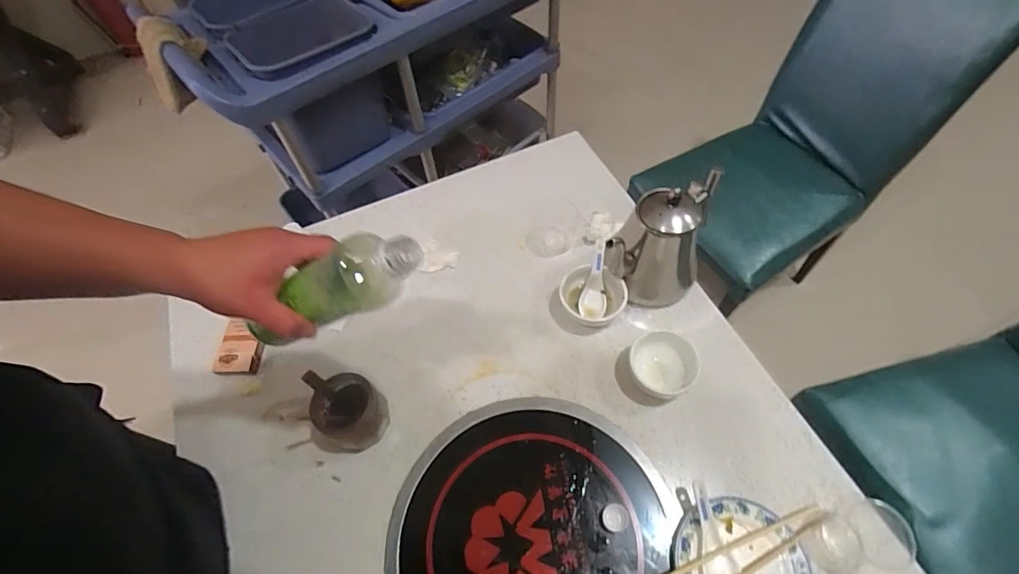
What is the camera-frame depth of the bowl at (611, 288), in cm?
72.3
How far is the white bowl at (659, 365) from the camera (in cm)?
67.1
